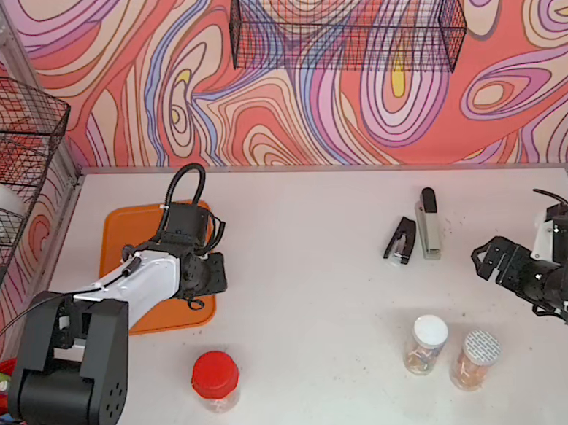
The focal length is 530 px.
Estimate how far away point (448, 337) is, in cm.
83.4
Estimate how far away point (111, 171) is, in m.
1.261
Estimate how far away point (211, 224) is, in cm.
83.4
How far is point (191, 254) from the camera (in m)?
0.742
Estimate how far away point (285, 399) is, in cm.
89.4
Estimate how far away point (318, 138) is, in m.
1.215
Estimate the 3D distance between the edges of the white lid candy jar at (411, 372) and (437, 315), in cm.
12.2
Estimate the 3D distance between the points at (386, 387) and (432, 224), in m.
0.351
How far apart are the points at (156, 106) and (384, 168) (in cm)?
53.3
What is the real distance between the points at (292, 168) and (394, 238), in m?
0.323
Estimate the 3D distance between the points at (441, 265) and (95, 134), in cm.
79.8
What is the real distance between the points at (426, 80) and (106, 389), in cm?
86.7
